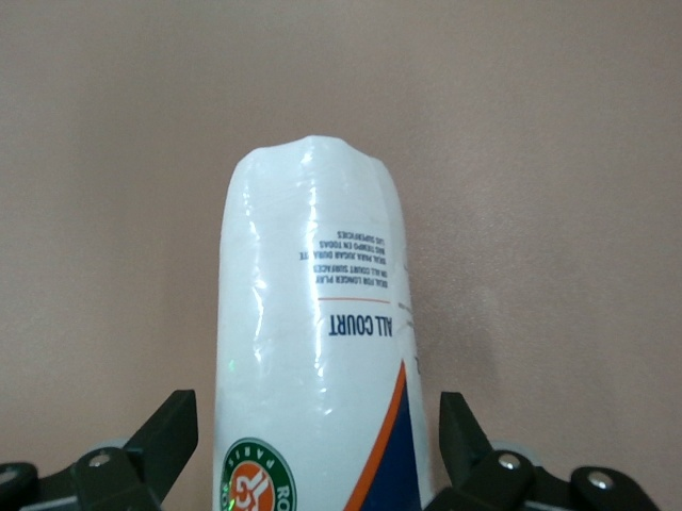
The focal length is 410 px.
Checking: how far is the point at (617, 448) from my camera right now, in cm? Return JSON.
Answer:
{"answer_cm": 15.9}
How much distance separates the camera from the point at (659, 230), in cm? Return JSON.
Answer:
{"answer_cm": 17.9}
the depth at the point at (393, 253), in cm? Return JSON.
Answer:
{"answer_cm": 14.4}
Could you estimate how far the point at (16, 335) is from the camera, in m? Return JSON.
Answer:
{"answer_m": 0.232}
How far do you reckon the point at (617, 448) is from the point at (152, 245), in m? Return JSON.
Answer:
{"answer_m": 0.240}
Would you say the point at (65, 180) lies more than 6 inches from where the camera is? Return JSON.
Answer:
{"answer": true}
